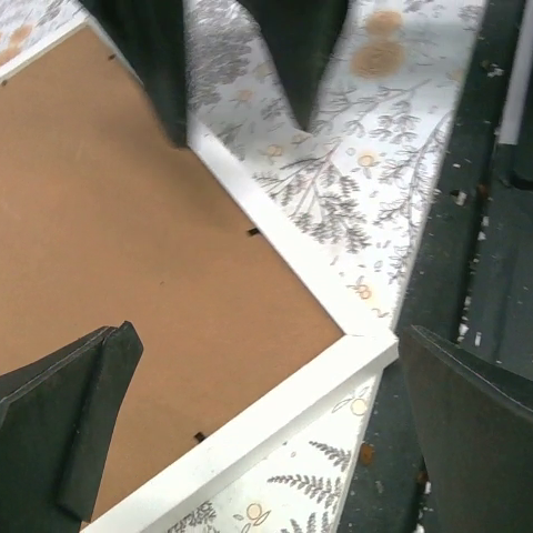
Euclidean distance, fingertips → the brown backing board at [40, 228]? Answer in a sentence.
Measured from the fingertips, the brown backing board at [40, 228] is 25.3 centimetres away.

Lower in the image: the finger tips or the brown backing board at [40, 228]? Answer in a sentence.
The finger tips are lower in the image.

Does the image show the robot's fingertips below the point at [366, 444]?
No.

